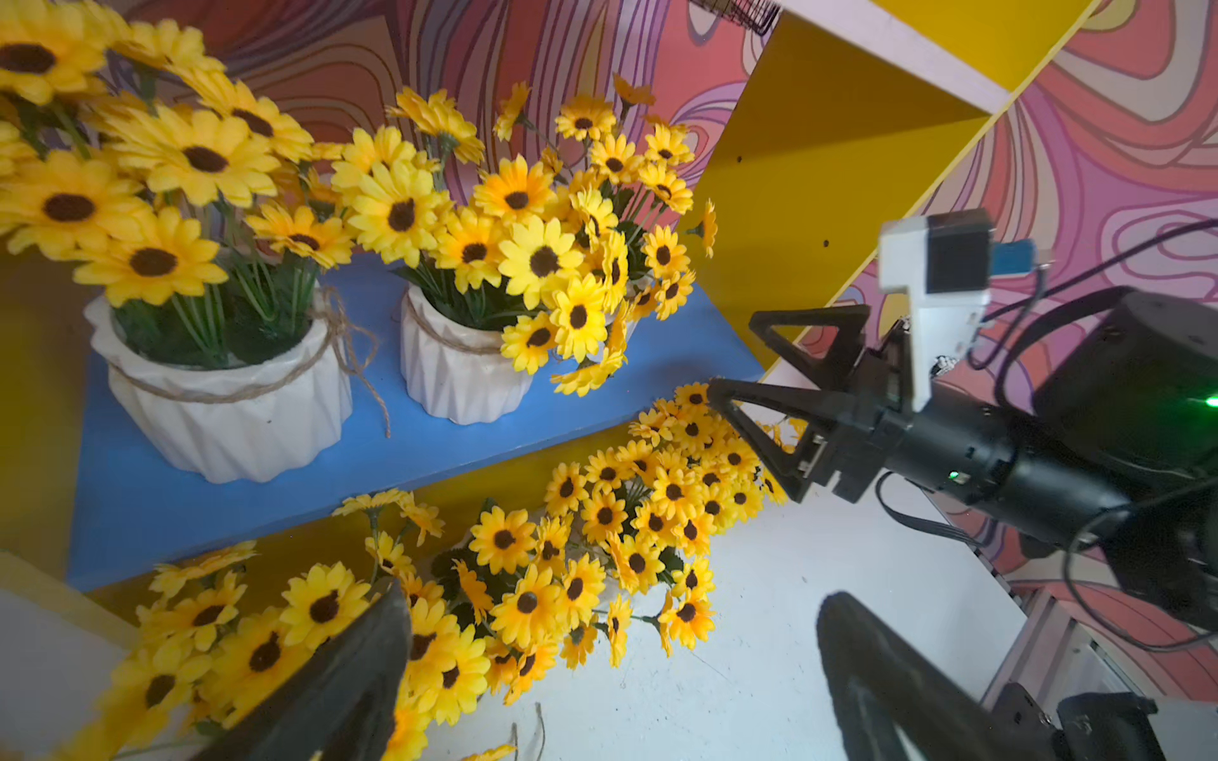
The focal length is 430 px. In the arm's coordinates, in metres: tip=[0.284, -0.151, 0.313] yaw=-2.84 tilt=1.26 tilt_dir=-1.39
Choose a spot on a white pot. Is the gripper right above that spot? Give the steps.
White pot: pixel (467, 387)
Where the gripper would land: (491, 724)
Offset right in the image ~ -0.052 m
Offset up in the image ~ 0.147 m
Image right, in the arm's axes = (cos(yaw), sin(yaw)) = (cos(-2.84), sin(-2.84)) = (-0.955, -0.297)
Image up, in the arm's axes = (-sin(yaw), cos(yaw)) = (0.297, -0.955)
Move = offset right * image right + offset up * image up = -0.052 * (-0.955, -0.297) + 0.147 * (0.297, -0.955) = (0.093, -0.125) m
Target = tip + move = (0.284, -0.151) + (0.093, -0.125) = (0.377, -0.276) m
Distance to move = sqrt(0.093**2 + (-0.125)**2) = 0.156 m
Lined up (within 0.02 m)? 0.156 >= 0.02, so no
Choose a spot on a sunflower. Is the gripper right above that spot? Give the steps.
Sunflower: pixel (505, 543)
Where the gripper would land: (491, 724)
Offset right in the image ~ -0.008 m (measured parallel to the ground, though from here the point appears right of the landing spot)
Offset up in the image ~ 0.078 m
Image right, in the arm's axes = (cos(yaw), sin(yaw)) = (cos(-2.84), sin(-2.84)) = (-0.955, -0.297)
Image up, in the arm's axes = (-sin(yaw), cos(yaw)) = (0.297, -0.955)
Move = offset right * image right + offset up * image up = -0.008 * (-0.955, -0.297) + 0.078 * (0.297, -0.955) = (0.031, -0.072) m
Target = tip + move = (0.284, -0.151) + (0.031, -0.072) = (0.315, -0.223) m
Distance to move = sqrt(0.031**2 + (-0.072)**2) = 0.078 m
Lined up (within 0.02 m)? 0.078 >= 0.02, so no
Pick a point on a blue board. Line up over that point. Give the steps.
Blue board: pixel (150, 516)
Where the gripper would land: (491, 724)
Offset right in the image ~ -0.176 m
Offset up in the image ~ 0.065 m
Image right, in the arm's axes = (cos(yaw), sin(yaw)) = (cos(-2.84), sin(-2.84)) = (-0.955, -0.297)
Image up, in the arm's axes = (-sin(yaw), cos(yaw)) = (0.297, -0.955)
Move = offset right * image right + offset up * image up = -0.176 * (-0.955, -0.297) + 0.065 * (0.297, -0.955) = (0.187, -0.010) m
Target = tip + move = (0.284, -0.151) + (0.187, -0.010) = (0.471, -0.161) m
Distance to move = sqrt(0.187**2 + (-0.010)**2) = 0.187 m
Lined up before moving (within 0.02 m)? 0.187 >= 0.02, so no
